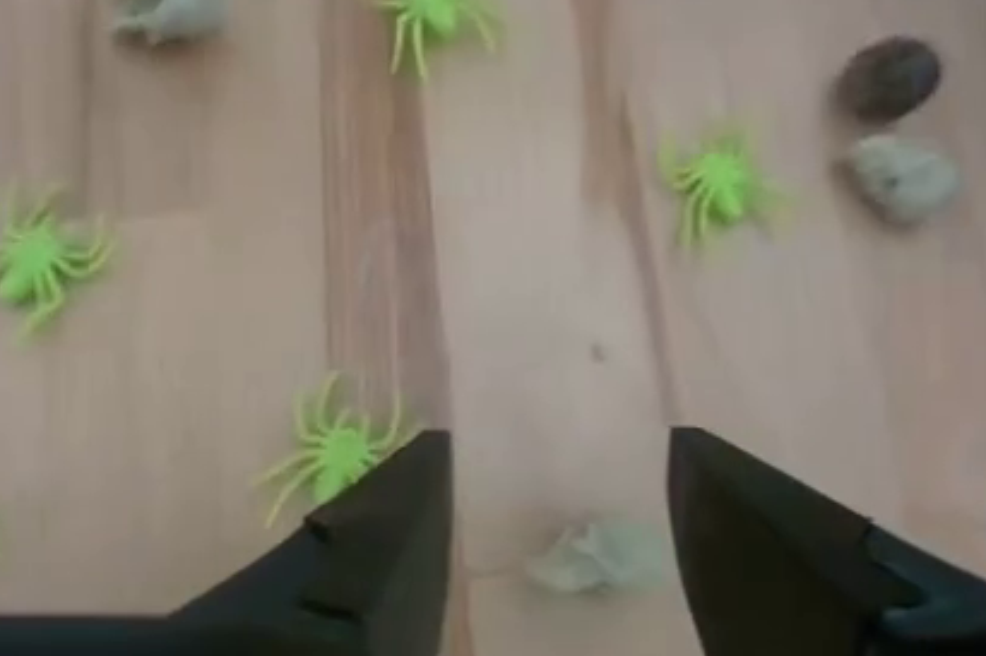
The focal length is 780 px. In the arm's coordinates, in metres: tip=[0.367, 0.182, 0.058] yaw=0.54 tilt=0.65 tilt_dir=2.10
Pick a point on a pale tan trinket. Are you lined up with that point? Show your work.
Pale tan trinket: at (600, 556)
Where the gripper would land if lowered straight down: (528, 489)
Error right in the image ≈ 0.014 m
Error up in the image ≈ -0.013 m
Image right, in the arm's axes = (cos(yaw), sin(yaw)) = (cos(0.54), sin(0.54)) = (0.858, 0.514)
Image up, in the arm's axes = (-sin(yaw), cos(yaw)) = (-0.514, 0.858)
Move = error right * image right + error up * image up = 0.014 * (0.858, 0.514) + (-0.013) * (-0.514, 0.858) = (0.019, -0.004) m
Target = tip + move = (0.367, 0.182) + (0.019, -0.004) = (0.386, 0.178) m
Distance to move = sqrt(0.019^2 + (-0.004)^2) = 0.019 m
Lined up (within 0.02 m)? 0.019 < 0.02, so yes
